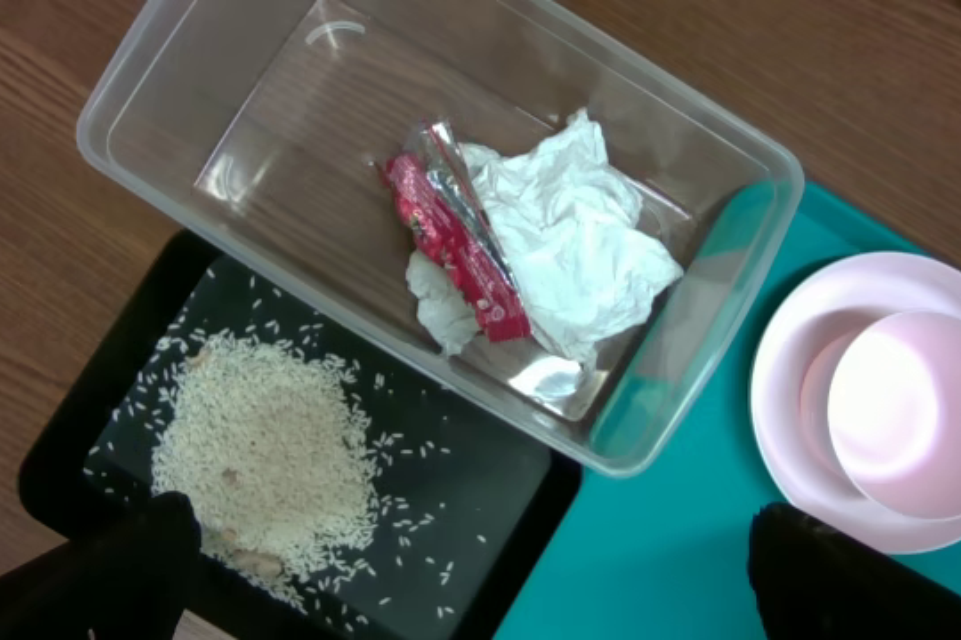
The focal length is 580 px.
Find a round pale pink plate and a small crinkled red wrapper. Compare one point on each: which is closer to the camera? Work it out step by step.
Round pale pink plate: at (787, 338), depth ≈ 36.8 cm
Small crinkled red wrapper: at (456, 249), depth ≈ 32.4 cm
Comparison: 32.4 < 36.8
Closer to the camera: small crinkled red wrapper
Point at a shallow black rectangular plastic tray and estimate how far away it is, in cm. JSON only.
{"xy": [493, 489], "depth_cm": 36.2}
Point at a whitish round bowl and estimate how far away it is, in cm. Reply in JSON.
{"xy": [912, 409], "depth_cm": 37.2}
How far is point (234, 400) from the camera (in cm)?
35.4
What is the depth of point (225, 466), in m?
0.351
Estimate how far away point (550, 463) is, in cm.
36.6
